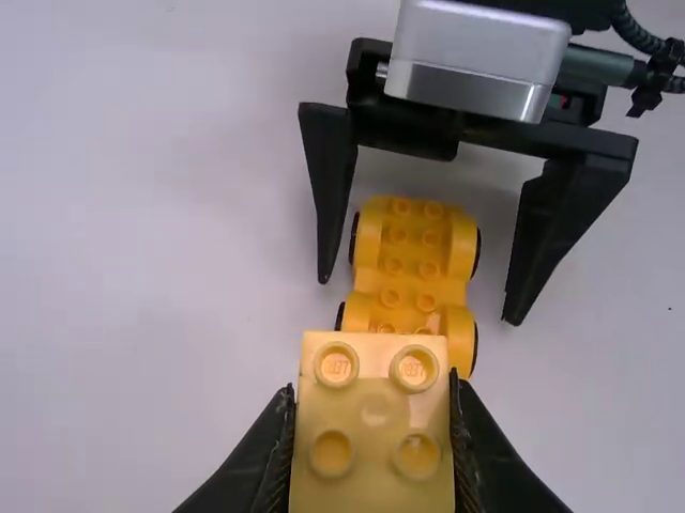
Q1. Does the yellow studded block @ column 378, row 404 appear closer to the camera than the point at column 393, row 275 in this picture? Reply YES or NO.
A1. YES.

Q2. Who is nearer to the camera, the point at column 214, row 455 or the point at column 404, row 26?
A2. The point at column 404, row 26.

Q3. Which one is deeper in the image, the point at column 262, row 170 or the point at column 376, row 125?
A3. The point at column 262, row 170.

